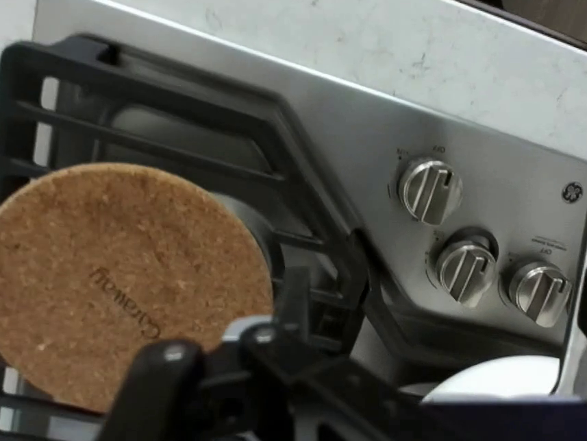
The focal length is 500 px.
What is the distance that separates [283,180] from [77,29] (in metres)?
0.158

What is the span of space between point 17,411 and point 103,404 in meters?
0.074

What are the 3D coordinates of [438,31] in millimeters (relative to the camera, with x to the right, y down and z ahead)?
(97, -126, 331)

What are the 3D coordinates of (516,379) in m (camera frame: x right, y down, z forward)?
(0.148, 0.106, 0.319)

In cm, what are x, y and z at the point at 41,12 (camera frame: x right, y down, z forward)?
(-15.2, -12.7, 32.9)

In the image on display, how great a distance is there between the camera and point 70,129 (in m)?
0.309

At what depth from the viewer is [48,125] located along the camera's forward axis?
30.8 cm

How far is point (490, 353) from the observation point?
38.8 cm

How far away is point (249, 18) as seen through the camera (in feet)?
1.085

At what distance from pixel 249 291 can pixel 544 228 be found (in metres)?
0.227

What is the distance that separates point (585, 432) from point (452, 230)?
294 millimetres

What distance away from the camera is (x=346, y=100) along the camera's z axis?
340 mm

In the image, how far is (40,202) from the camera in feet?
1.019

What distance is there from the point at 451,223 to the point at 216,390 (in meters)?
0.289

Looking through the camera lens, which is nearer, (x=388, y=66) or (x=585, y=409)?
(x=585, y=409)

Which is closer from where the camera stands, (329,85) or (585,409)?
(585,409)

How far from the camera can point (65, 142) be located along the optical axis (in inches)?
13.11

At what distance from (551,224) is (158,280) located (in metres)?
0.287

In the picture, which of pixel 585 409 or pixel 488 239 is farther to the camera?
pixel 488 239

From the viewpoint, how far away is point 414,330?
37.7 cm

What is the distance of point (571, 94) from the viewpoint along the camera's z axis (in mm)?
342
